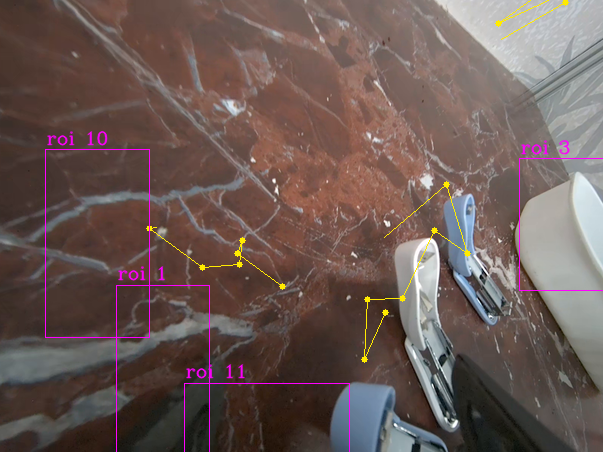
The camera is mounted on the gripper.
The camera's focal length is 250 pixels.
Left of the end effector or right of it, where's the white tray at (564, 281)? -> Right
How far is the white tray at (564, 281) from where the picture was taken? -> About 25.9 centimeters
